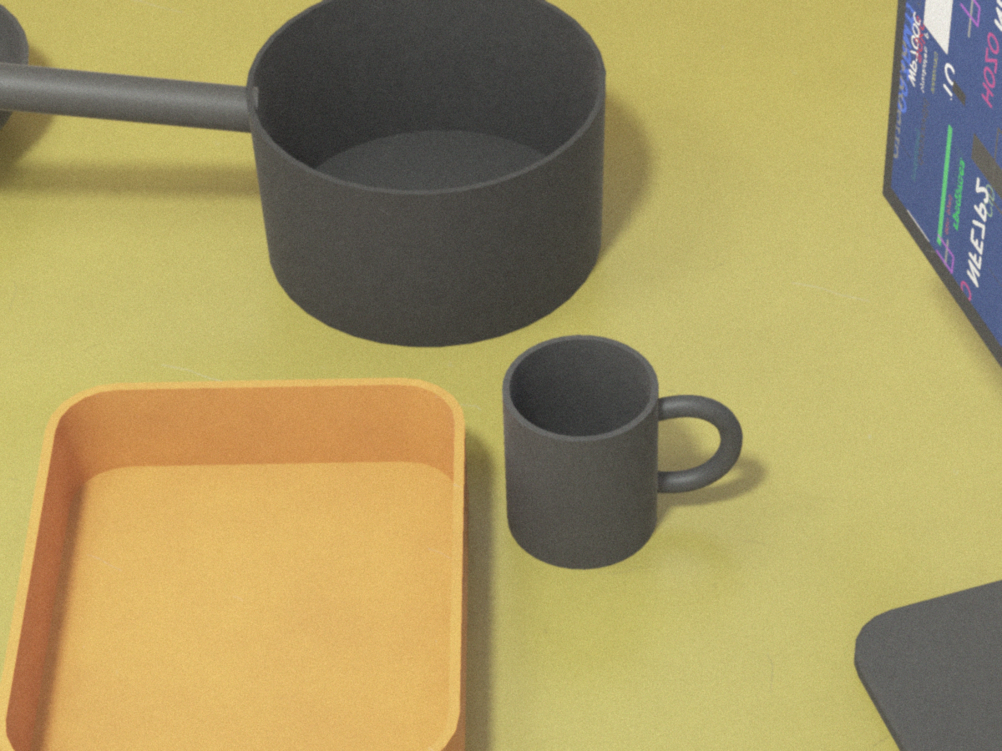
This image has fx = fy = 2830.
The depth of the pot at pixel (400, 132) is 1.45 m.
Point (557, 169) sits 1.29 m from the camera.
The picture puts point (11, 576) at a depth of 1.24 m.
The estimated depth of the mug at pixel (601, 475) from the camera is 1.19 m.
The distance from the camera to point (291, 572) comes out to 1.23 m.
